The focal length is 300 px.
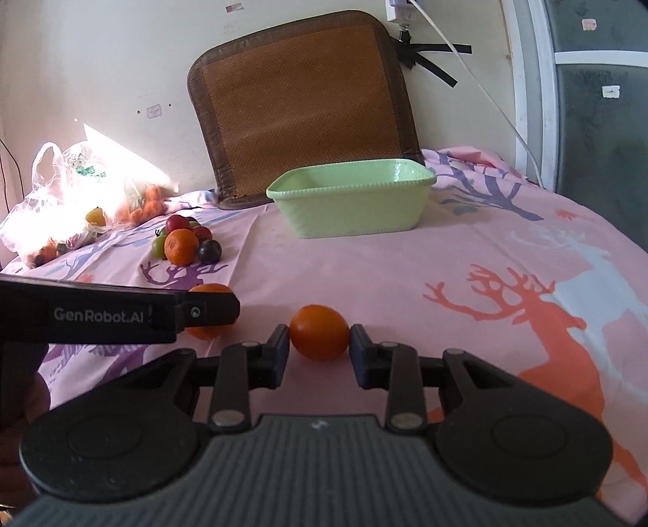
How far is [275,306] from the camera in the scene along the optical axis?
21.1 centimetres

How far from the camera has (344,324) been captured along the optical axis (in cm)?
14.2

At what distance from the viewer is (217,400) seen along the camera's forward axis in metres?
0.062

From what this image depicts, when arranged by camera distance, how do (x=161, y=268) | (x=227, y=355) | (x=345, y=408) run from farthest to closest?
(x=161, y=268), (x=345, y=408), (x=227, y=355)

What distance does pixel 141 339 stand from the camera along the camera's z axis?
91mm

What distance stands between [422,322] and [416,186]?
0.139m

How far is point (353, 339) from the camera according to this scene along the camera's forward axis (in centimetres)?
12.0

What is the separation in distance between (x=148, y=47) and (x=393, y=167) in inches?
21.54

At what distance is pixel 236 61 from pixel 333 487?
59.2 cm

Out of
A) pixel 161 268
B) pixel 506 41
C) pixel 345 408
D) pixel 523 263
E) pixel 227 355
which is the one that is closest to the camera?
pixel 227 355

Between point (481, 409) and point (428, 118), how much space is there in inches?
22.85

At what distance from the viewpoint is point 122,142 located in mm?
520

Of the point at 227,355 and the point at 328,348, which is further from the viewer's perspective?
the point at 328,348

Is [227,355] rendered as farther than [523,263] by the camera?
No

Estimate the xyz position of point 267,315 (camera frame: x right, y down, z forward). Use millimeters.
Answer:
(-34, 37, 203)

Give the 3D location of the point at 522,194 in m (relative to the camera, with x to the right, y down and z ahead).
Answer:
(0.295, -0.096, 0.355)

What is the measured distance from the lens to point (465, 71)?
0.463m

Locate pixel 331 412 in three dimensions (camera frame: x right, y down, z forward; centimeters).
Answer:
(0.7, 7.3, 13.2)

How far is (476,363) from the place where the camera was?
0.257 feet

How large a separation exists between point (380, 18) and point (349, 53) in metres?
0.105

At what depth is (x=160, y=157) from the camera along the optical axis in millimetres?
543

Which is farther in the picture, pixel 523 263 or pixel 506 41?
pixel 506 41

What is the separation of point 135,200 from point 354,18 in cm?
54.8
